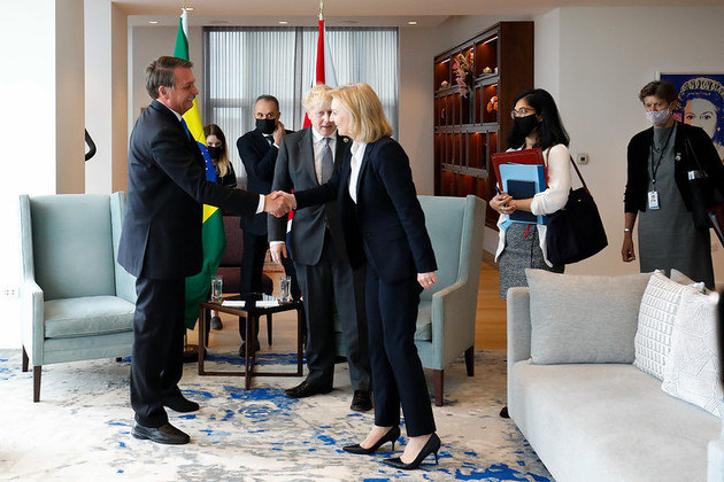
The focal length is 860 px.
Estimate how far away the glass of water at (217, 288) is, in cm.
482.4
